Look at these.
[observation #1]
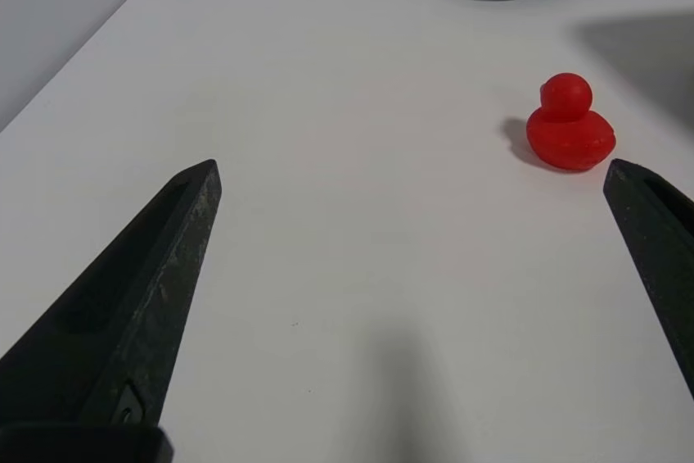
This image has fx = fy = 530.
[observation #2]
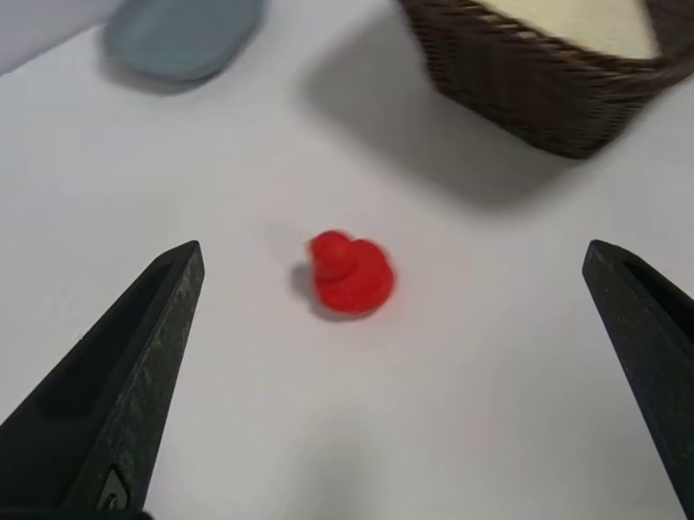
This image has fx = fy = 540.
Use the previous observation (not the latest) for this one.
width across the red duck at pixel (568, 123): 3.9 centimetres.
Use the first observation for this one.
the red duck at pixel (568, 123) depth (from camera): 29.2 centimetres.
